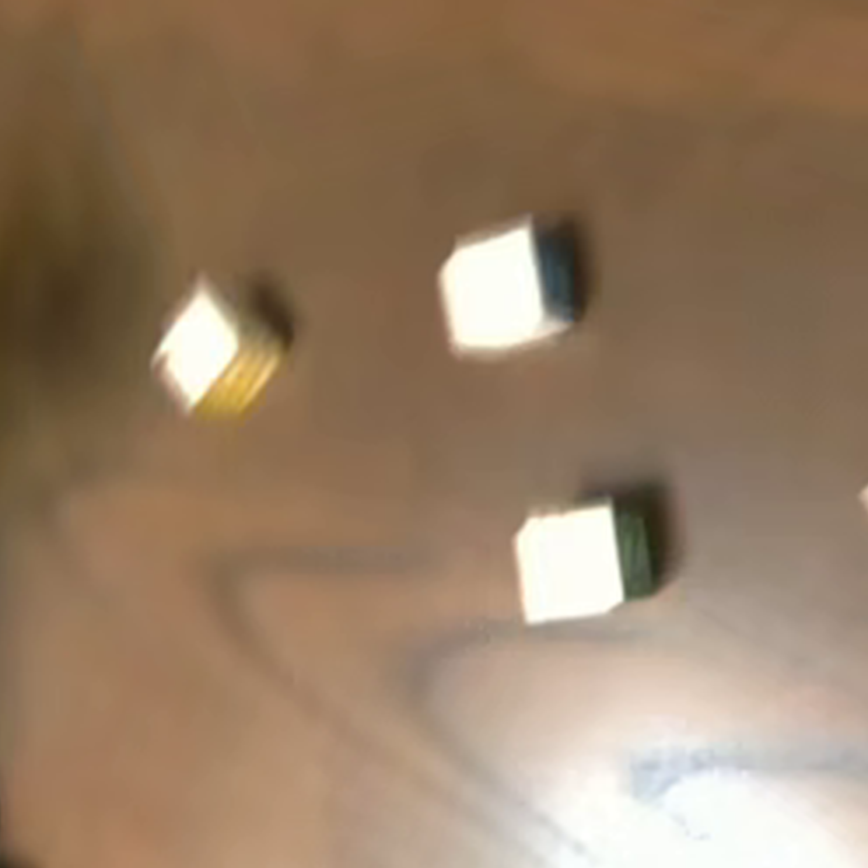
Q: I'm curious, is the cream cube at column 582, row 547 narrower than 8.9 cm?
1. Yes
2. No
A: 1
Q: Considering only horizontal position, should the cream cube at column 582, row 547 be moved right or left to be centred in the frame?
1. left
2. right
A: 1
